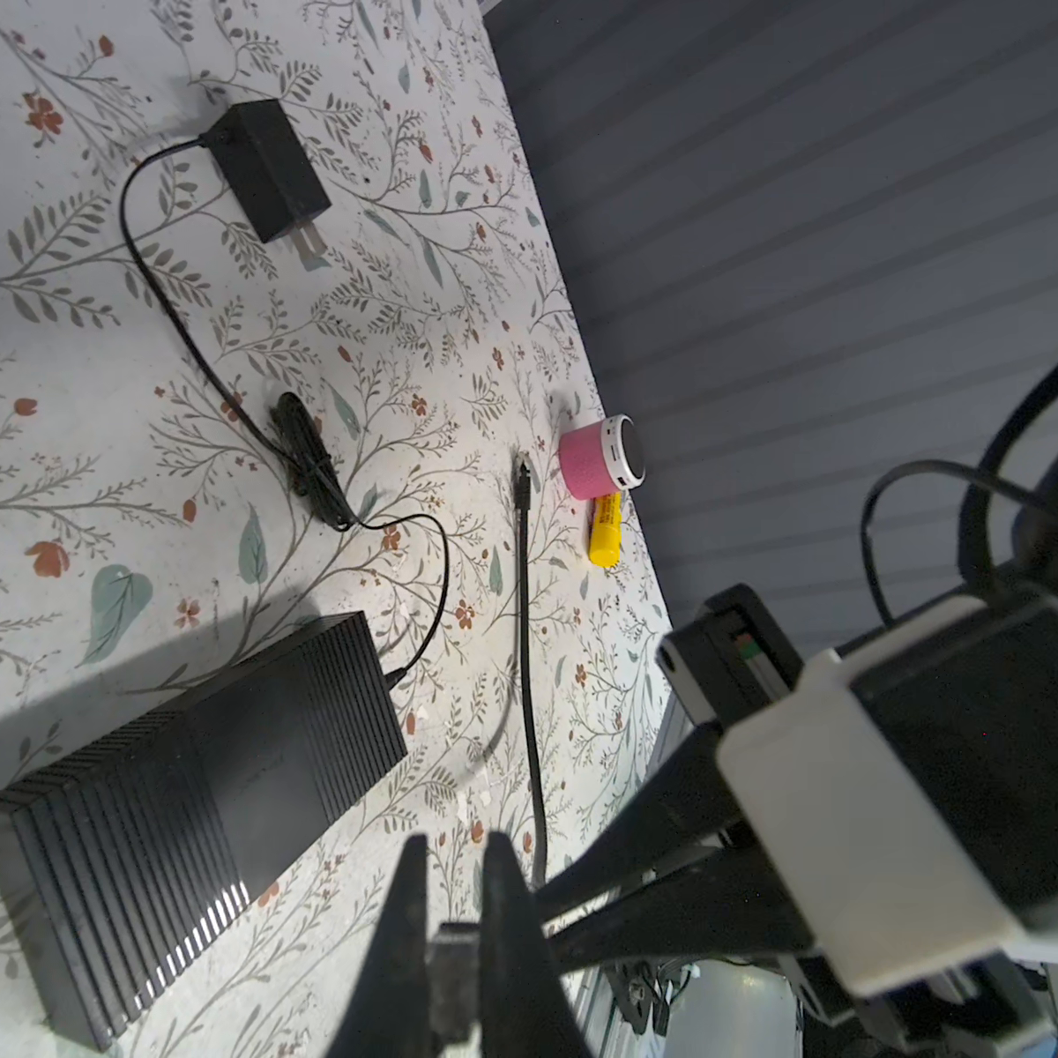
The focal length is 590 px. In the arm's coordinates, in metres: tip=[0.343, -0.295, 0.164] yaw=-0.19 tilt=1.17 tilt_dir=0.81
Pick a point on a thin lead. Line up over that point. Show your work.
Thin lead: pixel (446, 576)
Going straight down, the gripper lands at: (95, 850)
Gap right in the image ≈ 0.183 m
Gap up in the image ≈ 0.132 m
Image right, in the arm's axes = (cos(yaw), sin(yaw)) = (cos(-0.19), sin(-0.19)) = (0.982, -0.189)
Image up, in the arm's axes = (-sin(yaw), cos(yaw)) = (0.189, 0.982)
Move = gap right · image right + gap up · image up = 0.183 · (0.982, -0.189) + 0.132 · (0.189, 0.982) = (0.205, 0.095) m
Target = tip + move = (0.343, -0.295) + (0.205, 0.095) = (0.548, -0.200) m
Length of the move = √(0.205² + 0.095²) = 0.226 m
Lined up to begin with (within 0.02 m)? 0.226 ≥ 0.02, so no
